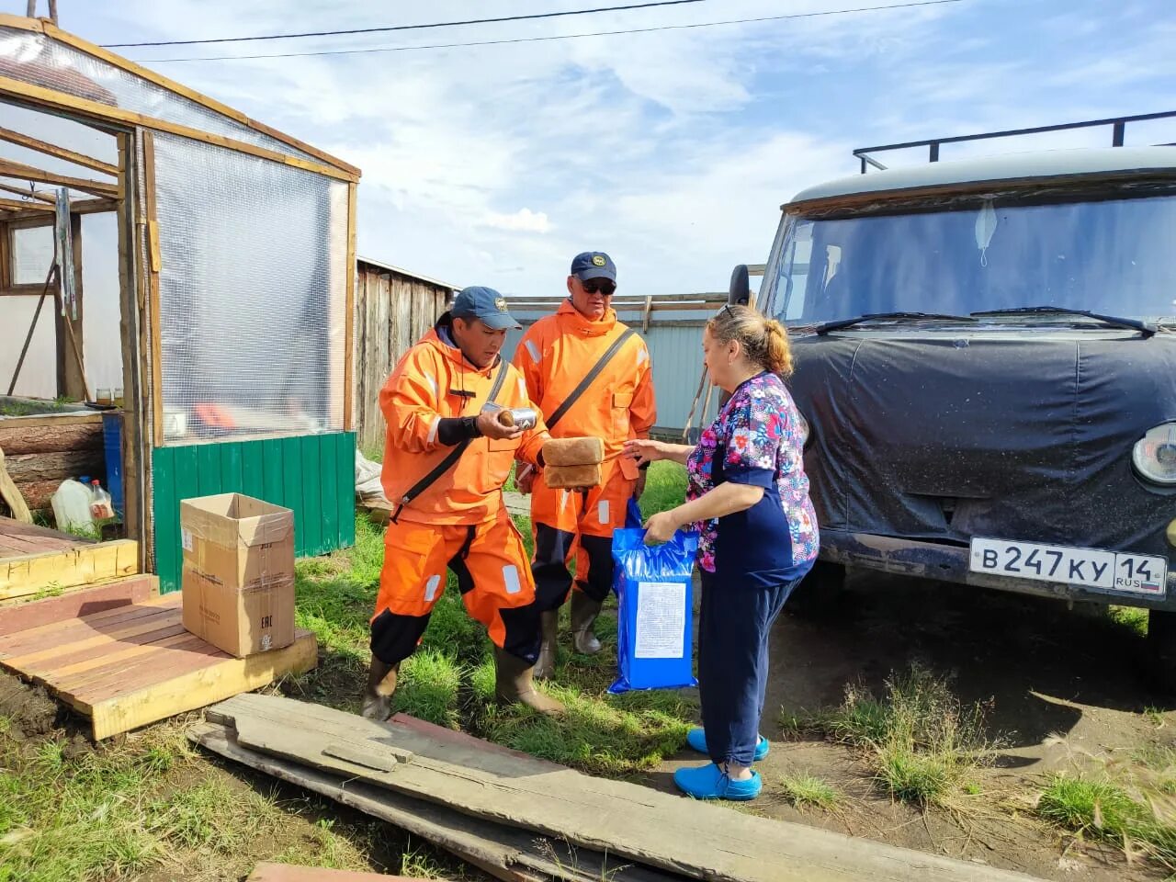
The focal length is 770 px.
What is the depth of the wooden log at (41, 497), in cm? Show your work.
Opposite edges: (15, 484), (60, 483)
Actual size ≈ 37.3 cm
Size in the image = √((60 - 15)² + (484 - 483)²) = 45 px
Distance = focal length × actual size / size in the image = 770 × 37.3 / 45 = 638.2 cm
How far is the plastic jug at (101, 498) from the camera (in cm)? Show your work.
Opposite edges: (95, 479), (105, 521)
Actual size ≈ 35.5 cm
Size in the image = √((105 - 95)² + (521 - 479)²) = 43 px
Distance = focal length × actual size / size in the image = 770 × 35.5 / 43 = 635.7 cm
